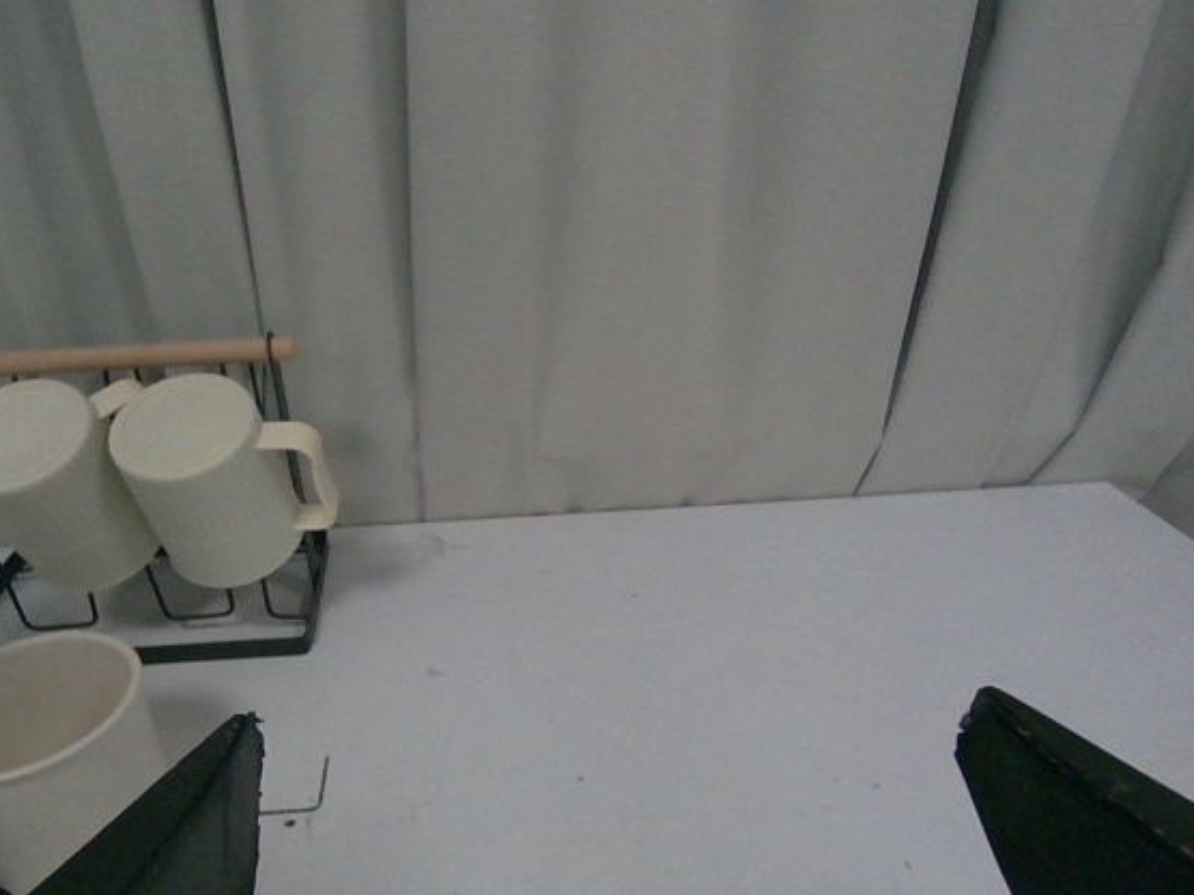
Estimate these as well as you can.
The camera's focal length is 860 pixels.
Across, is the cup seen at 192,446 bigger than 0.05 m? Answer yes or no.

Yes.

